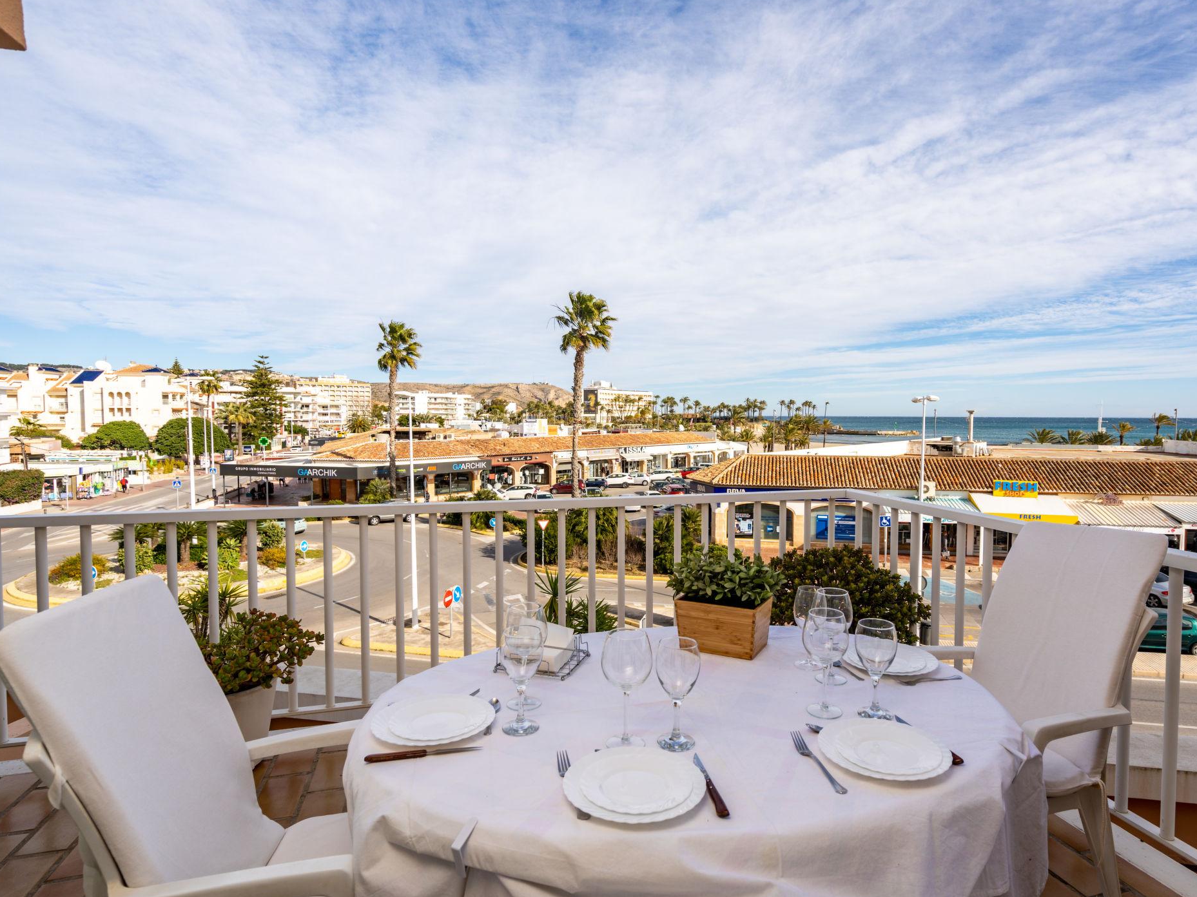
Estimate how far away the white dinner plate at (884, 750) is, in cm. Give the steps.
Endpoints: (818, 745), (951, 755)
Physical size ≈ 21.9 cm
Size in pixels = √((951 − 818)² + (755 − 745)²) = 133 px
Focal length ≈ 620 px
Depth = focal length × physical size ÷ size in pixels = 620 × 21.9 ÷ 133 = 102.1 cm
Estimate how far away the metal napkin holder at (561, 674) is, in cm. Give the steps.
Endpoints: (496, 673), (585, 647)
Physical size ≈ 22.2 cm
Size in pixels = √((585 − 496)² + (673 − 647)²) = 93 px
Depth = focal length × physical size ÷ size in pixels = 620 × 22.2 ÷ 93 = 148.0 cm
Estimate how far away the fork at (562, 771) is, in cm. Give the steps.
Endpoints: (559, 750), (582, 819)
Physical size ≈ 11.9 cm
Size in pixels = √((582 − 559)² + (819 − 750)²) = 73 px
Depth = focal length × physical size ÷ size in pixels = 620 × 11.9 ÷ 73 = 101.1 cm
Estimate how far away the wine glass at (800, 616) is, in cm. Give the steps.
Endpoints: (805, 584), (804, 669)
Physical size ≈ 20.3 cm
Size in pixels = √((805 − 804)² + (669 − 584)²) = 85 px
Depth = focal length × physical size ÷ size in pixels = 620 × 20.3 ÷ 85 = 148.1 cm
